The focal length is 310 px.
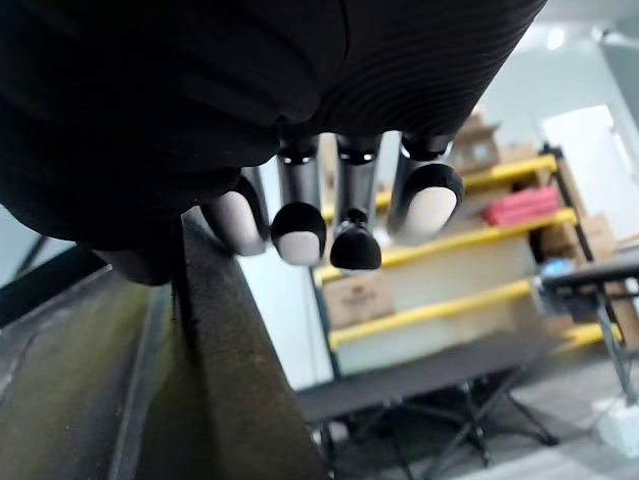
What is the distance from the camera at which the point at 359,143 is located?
0.110 m

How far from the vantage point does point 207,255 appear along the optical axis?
0.097m

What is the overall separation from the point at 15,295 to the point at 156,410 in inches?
6.72

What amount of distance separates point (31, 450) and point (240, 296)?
8.6 cm

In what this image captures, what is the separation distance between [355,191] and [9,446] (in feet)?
0.515

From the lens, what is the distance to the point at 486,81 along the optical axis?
0.078 meters

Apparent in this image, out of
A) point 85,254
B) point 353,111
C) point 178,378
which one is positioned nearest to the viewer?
point 178,378

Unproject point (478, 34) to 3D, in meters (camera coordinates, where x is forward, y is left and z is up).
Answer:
(0.061, -0.030, 0.039)

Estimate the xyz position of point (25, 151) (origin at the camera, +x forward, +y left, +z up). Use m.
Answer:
(0.047, 0.045, 0.014)

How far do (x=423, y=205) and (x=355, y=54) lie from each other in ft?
0.188

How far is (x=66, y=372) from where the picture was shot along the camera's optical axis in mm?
106

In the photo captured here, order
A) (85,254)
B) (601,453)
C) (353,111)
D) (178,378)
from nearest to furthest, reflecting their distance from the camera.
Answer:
(178,378) → (353,111) → (85,254) → (601,453)

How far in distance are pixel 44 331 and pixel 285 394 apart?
158 millimetres

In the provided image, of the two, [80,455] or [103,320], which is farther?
[103,320]

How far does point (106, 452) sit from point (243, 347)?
1.63 inches

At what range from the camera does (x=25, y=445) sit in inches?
3.71

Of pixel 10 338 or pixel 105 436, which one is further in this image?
pixel 10 338

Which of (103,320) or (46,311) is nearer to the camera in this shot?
(103,320)

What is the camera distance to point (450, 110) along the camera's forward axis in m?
0.082

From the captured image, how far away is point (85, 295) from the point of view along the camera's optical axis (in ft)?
0.485

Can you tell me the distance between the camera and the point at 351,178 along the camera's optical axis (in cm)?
12.4

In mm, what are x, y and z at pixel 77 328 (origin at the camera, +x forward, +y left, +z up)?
(128, 104, -38)

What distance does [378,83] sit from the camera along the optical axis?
0.246 ft
